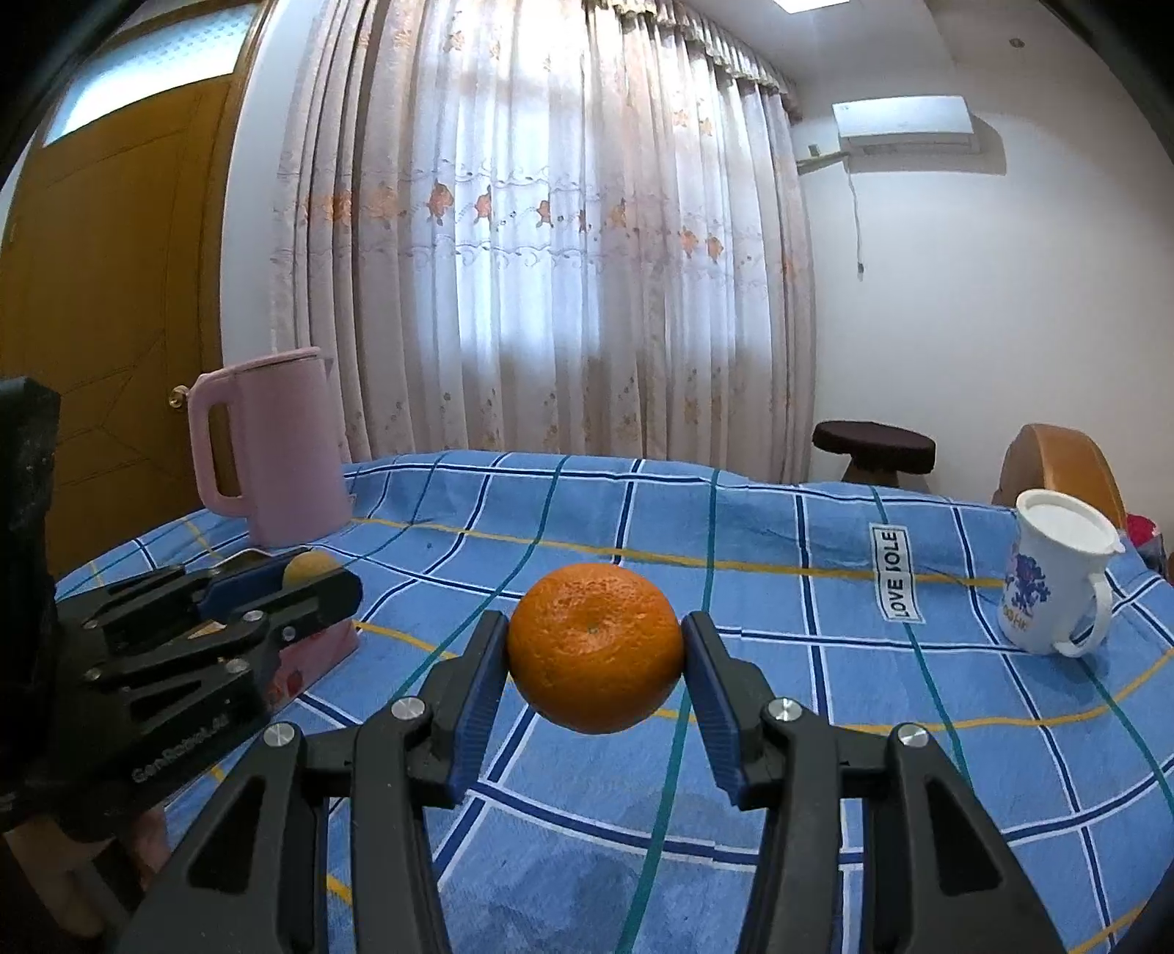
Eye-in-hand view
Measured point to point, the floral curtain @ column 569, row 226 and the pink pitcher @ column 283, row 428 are 115.9 centimetres apart.
